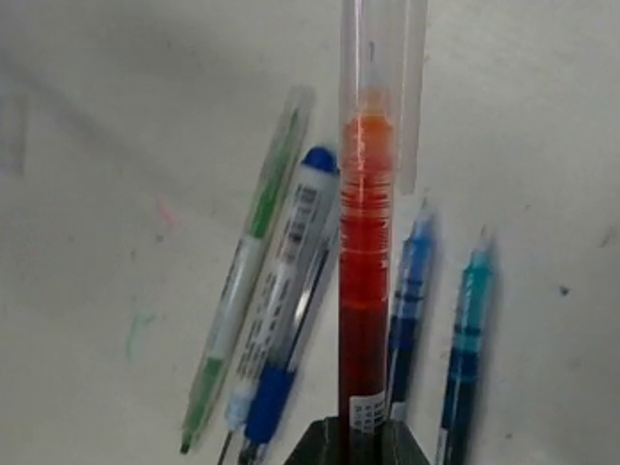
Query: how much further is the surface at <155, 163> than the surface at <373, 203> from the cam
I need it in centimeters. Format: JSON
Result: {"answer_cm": 15.9}
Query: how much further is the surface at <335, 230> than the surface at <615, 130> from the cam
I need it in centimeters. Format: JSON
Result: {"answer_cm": 4.2}
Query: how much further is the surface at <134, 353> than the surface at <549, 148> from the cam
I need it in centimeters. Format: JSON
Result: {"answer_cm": 8.6}
